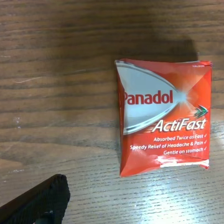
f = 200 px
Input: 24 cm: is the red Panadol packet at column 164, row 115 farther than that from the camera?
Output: no
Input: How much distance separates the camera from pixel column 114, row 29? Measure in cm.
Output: 16.8
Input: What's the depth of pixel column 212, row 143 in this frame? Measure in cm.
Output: 17.3
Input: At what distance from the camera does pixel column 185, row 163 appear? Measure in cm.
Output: 14.0
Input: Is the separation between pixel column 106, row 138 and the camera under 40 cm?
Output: yes
